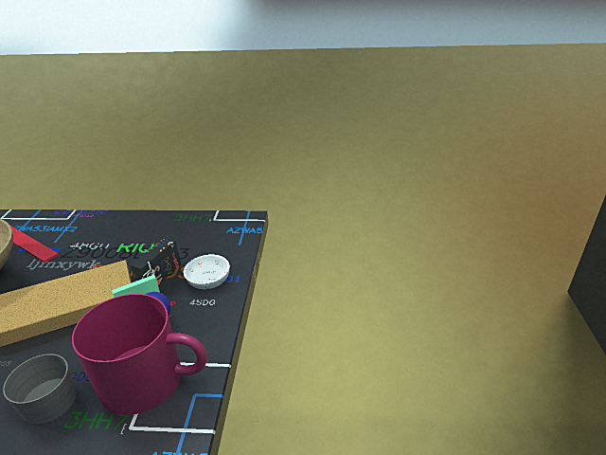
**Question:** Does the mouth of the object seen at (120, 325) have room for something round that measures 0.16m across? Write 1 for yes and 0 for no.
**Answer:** 0

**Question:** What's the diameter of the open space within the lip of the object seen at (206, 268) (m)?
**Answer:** 0.05

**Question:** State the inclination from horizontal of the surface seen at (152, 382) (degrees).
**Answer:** 89

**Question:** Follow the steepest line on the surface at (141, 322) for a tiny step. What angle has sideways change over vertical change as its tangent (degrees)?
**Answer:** 1

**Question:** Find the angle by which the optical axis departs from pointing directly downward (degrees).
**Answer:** 56

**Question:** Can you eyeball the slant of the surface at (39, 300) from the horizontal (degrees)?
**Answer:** 0

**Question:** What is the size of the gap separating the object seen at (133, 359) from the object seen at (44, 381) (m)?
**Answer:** 0.02

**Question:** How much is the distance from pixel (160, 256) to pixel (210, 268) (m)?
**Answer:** 0.07

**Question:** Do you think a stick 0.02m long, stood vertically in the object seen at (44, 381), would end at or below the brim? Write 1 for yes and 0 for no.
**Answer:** 1

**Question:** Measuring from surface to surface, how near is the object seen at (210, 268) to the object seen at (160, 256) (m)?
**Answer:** 0.02

